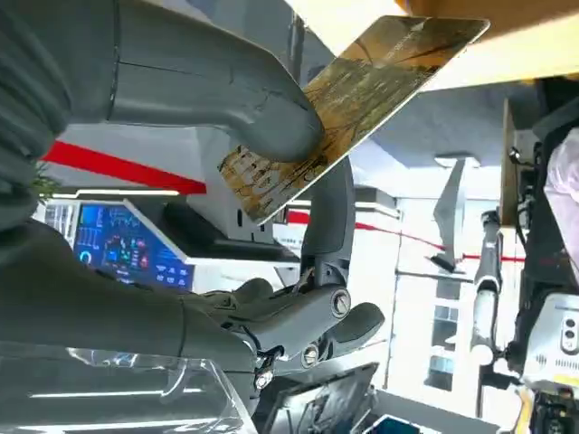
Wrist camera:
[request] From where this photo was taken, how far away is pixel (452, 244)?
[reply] 320.1 cm
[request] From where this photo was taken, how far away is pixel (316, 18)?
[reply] 40.6 cm
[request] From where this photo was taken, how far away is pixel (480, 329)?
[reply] 157.3 cm
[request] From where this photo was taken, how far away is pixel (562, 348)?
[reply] 139.4 cm
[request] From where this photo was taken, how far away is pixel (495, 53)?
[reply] 42.5 cm
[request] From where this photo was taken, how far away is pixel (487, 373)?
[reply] 501.6 cm
